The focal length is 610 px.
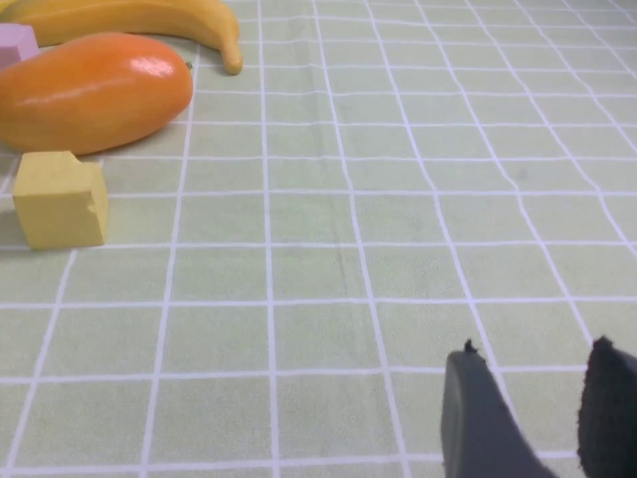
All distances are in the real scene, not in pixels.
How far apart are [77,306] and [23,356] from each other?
0.104 ft

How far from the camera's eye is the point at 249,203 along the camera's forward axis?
33.1cm

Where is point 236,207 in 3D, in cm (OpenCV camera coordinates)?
(-4.4, -1.7, 32.8)

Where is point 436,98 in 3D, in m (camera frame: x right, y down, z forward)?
(0.081, -0.097, 0.424)

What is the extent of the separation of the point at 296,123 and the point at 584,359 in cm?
22.1

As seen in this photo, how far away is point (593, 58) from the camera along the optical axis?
47.8 centimetres

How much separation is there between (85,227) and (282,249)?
97 millimetres

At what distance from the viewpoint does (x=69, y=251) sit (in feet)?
0.973

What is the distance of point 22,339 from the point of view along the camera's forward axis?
10.12 inches

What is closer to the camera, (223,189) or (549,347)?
(549,347)

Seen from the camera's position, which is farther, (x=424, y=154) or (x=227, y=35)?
(x=227, y=35)

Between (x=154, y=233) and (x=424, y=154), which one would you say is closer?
(x=154, y=233)

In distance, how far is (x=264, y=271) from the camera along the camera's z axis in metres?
0.293

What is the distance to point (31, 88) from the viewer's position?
324mm

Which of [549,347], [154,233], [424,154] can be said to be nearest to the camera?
[549,347]

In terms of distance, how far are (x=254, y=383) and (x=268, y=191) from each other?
0.418 ft

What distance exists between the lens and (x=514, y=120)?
1.333 ft

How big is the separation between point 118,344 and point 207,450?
65mm

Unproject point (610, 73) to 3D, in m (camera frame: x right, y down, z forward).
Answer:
(0.215, -0.122, 0.461)

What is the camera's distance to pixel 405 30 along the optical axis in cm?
50.0

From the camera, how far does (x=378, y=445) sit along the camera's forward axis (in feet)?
0.753

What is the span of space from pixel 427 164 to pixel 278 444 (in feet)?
0.662

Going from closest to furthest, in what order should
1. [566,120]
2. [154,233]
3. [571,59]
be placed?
[154,233]
[566,120]
[571,59]
